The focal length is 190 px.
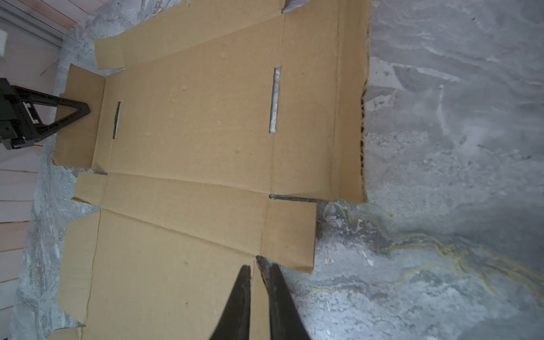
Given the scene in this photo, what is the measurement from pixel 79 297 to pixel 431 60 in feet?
1.609

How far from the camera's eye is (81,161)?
0.311 meters

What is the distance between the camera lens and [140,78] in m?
0.277

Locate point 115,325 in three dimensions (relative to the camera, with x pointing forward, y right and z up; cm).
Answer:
(23.9, -18.0, -18.8)

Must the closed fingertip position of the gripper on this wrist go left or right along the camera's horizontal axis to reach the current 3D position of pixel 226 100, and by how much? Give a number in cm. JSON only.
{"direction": "left", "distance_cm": 3.1}

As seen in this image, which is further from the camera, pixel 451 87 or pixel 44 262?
pixel 44 262

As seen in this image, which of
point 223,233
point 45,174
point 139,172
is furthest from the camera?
point 45,174

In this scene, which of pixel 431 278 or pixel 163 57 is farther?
pixel 163 57

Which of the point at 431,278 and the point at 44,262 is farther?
the point at 44,262

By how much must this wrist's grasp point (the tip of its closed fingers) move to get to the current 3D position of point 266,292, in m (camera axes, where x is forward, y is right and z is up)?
(0.058, 0.007, -0.044)

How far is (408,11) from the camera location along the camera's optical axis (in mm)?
133

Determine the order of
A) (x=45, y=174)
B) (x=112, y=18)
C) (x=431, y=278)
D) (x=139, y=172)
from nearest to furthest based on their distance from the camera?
(x=431, y=278) → (x=139, y=172) → (x=112, y=18) → (x=45, y=174)

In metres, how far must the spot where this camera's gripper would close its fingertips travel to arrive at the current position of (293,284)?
0.071

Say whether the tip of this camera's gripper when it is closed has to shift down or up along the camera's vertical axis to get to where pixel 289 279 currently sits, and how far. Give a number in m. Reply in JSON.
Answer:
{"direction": "down", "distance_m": 0.033}

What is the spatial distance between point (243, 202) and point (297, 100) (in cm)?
9.4

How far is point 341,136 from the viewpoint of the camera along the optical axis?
0.455 ft

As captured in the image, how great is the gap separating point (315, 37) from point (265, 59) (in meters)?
0.045

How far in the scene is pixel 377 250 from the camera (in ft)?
0.413

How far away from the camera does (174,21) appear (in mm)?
244

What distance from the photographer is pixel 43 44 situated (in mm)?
494

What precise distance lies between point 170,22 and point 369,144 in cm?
27.5

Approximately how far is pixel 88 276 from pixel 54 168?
10.61 inches

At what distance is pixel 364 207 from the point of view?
132 millimetres

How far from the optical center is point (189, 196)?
20.2cm

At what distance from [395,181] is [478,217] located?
42 millimetres

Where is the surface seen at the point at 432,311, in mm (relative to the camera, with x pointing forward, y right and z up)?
(111, 101, -79)

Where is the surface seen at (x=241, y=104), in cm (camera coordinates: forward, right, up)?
(18.1, -1.7, 5.6)
